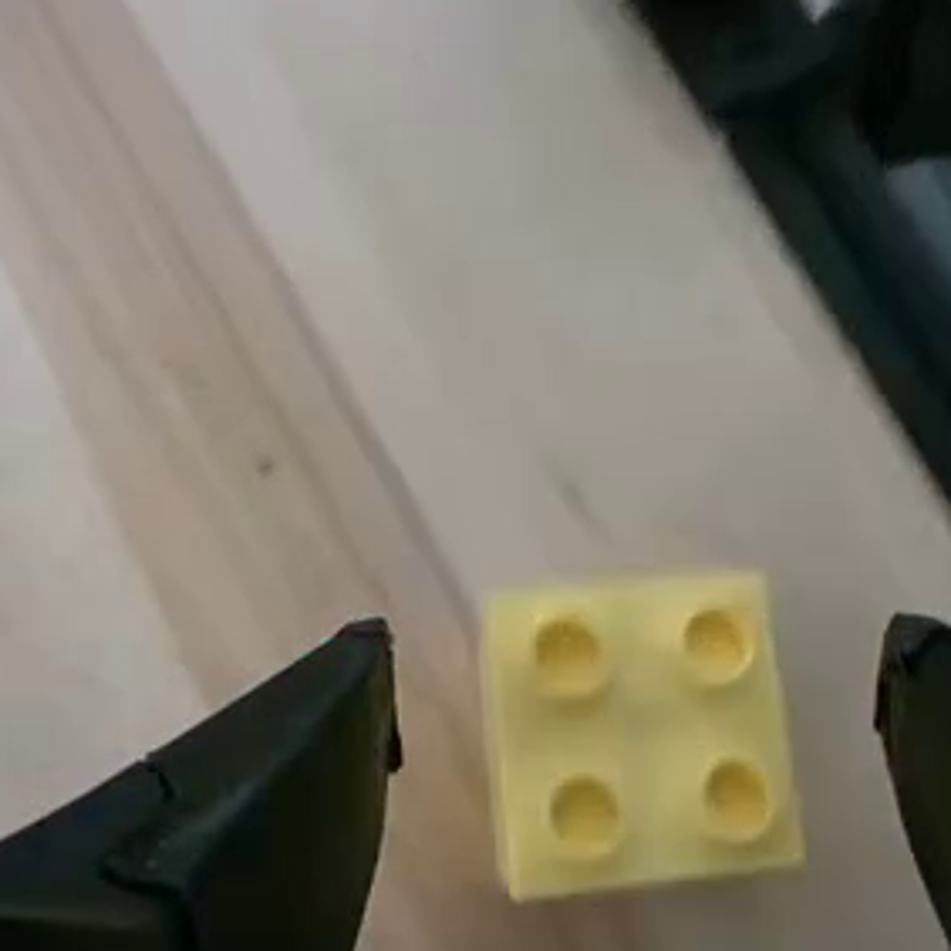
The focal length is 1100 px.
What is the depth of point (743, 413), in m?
0.155
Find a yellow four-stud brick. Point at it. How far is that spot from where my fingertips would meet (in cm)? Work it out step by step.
Where the fingertips would meet: at (647, 664), depth ≈ 11.0 cm
Yellow four-stud brick: at (635, 740), depth ≈ 11.9 cm
Forward = object depth - fingertip depth = 11.9 - 11.0 = 0.9 cm
Right of the fingertips ≈ 0.0 cm
Down from the fingertips ≈ 1.0 cm
Total distance = √(forward² + right² + down²) = √(0.9² + 0.0² + 1.0²) = 1.3 cm
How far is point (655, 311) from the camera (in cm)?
15.8
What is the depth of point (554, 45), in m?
0.168
